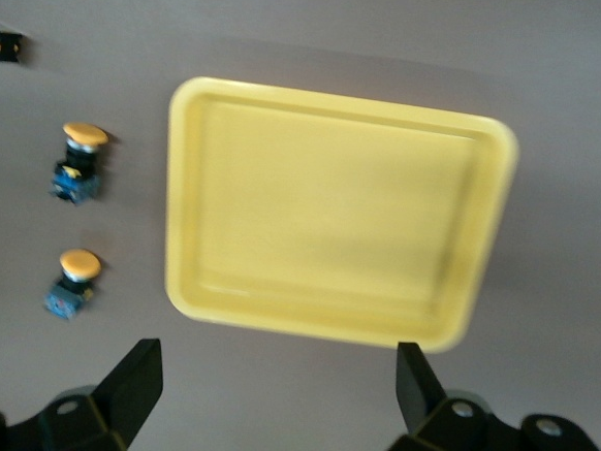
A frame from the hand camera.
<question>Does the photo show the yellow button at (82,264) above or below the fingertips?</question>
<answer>The yellow button at (82,264) appears above the fingertips in the photo.</answer>
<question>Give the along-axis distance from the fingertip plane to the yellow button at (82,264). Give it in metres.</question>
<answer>About 0.291 metres along the axis.</answer>
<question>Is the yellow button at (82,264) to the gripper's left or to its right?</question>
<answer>Left.</answer>
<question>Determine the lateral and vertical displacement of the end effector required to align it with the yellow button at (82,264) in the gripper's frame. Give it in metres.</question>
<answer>Go 0.248 metres to the left and 0.043 metres down.</answer>
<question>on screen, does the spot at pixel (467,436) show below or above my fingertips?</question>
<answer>In the photo, the spot at pixel (467,436) is below the fingertips.</answer>
